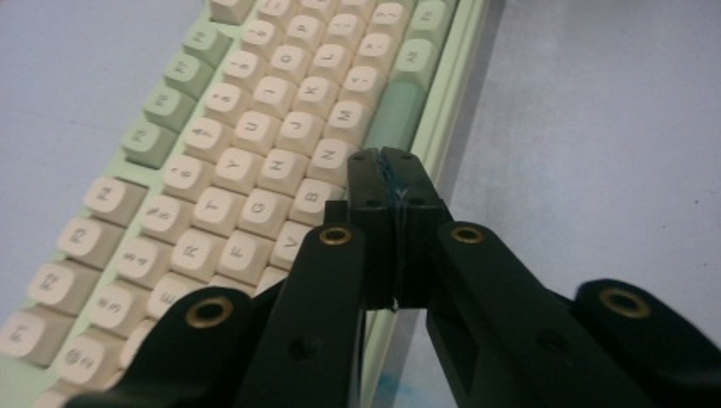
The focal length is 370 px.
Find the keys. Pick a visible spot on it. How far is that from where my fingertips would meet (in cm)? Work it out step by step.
Where the fingertips would meet: at (377, 188), depth ≈ 10.8 cm
Keys: at (247, 170), depth ≈ 15.0 cm
Forward = object depth − fingertip depth = 15.0 − 10.8 = 4.2 cm
Right of the fingertips ≈ -5.1 cm
Down from the fingertips ≈ -0.9 cm
Distance = √(forward² + right² + down²) = √(4.2² + (-5.1)² + (-0.9)²) = 6.7 cm
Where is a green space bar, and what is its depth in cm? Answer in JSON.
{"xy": [395, 118], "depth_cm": 14.8}
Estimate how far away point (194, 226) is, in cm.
14.8
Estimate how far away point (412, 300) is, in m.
0.09
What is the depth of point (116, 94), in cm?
23.1
